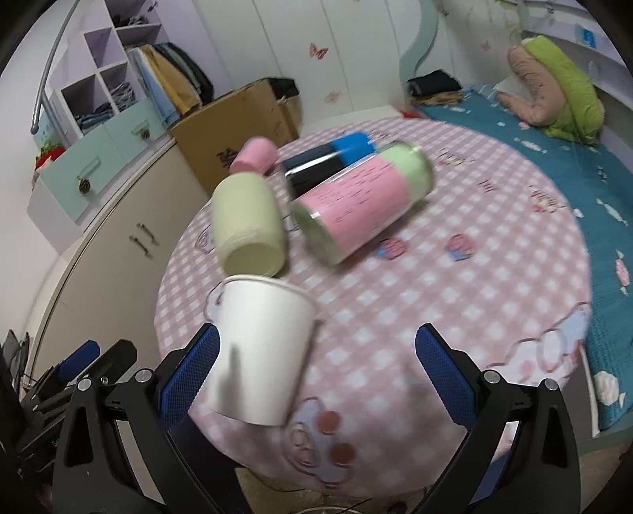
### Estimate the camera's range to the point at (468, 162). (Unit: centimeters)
It's roughly 27 cm from the lens.

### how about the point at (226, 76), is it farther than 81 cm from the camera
yep

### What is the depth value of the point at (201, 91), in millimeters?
Its depth is about 1128 mm.

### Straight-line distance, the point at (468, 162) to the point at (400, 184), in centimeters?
Somewhere around 17 cm.

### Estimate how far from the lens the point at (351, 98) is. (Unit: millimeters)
1383 mm or so.

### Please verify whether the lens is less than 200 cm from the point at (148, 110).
yep

